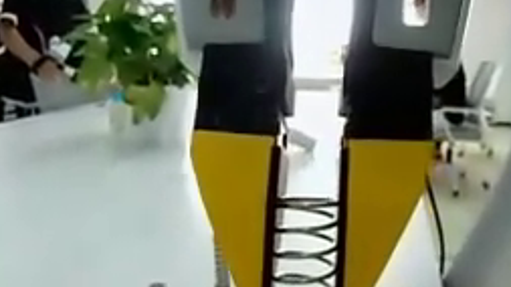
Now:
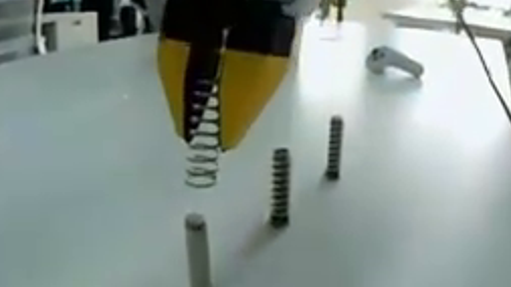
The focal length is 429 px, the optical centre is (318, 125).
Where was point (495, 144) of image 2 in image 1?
hidden
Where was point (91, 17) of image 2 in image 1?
out of view
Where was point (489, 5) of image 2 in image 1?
hidden
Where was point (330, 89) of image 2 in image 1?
hidden
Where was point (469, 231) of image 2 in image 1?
out of view
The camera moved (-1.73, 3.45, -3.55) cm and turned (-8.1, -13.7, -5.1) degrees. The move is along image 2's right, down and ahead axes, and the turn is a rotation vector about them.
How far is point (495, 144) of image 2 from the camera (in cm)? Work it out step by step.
In image 1: hidden, so can't triangulate
Depth by eye ≈ 52.1 cm
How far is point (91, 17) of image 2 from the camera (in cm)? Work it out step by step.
In image 1: out of view, so can't triangulate
Depth by eye ≈ 292.1 cm
